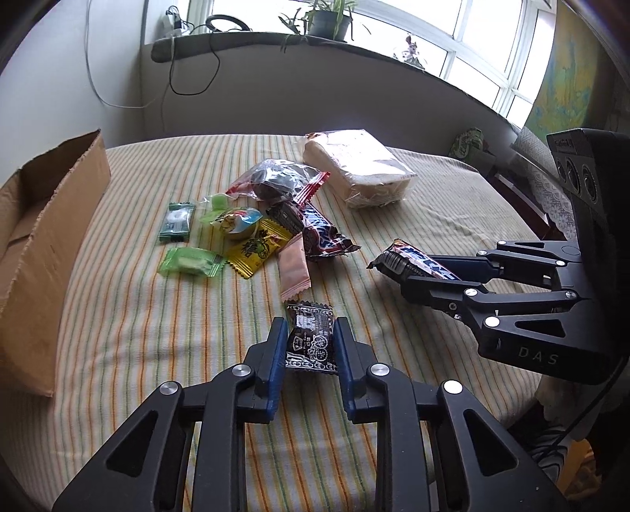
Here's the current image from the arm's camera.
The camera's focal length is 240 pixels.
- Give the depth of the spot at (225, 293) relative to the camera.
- 13.8 cm
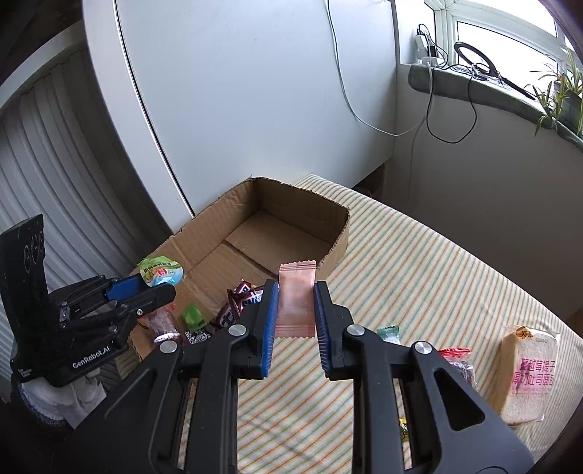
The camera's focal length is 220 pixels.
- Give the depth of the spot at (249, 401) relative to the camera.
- 16.2 cm
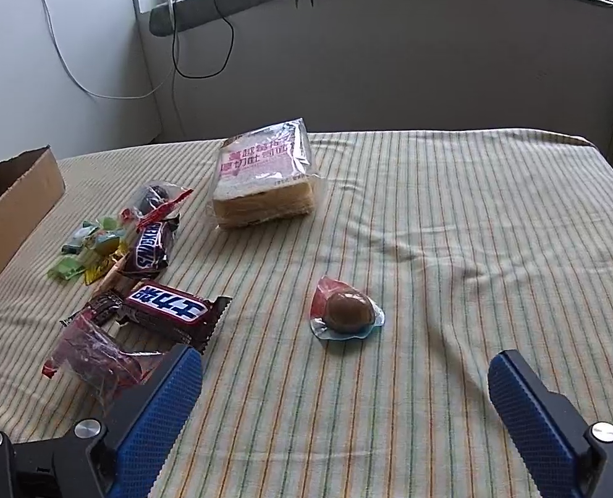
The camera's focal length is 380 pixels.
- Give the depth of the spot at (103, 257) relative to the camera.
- 28.0 cm
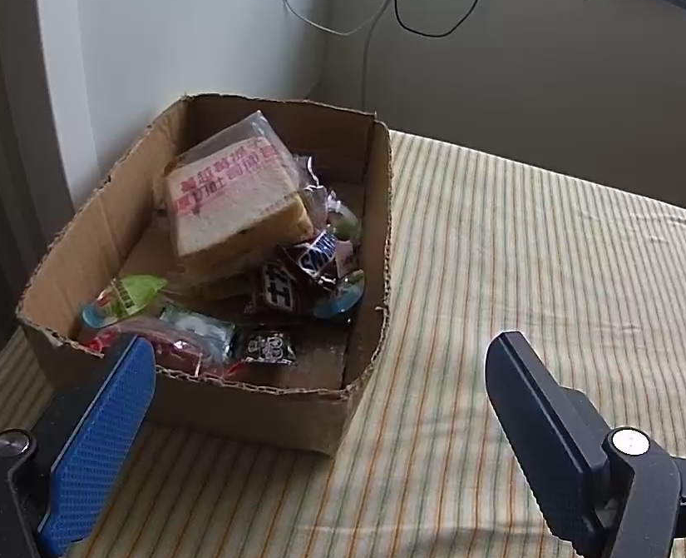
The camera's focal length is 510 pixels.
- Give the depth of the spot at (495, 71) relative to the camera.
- 75.3 cm
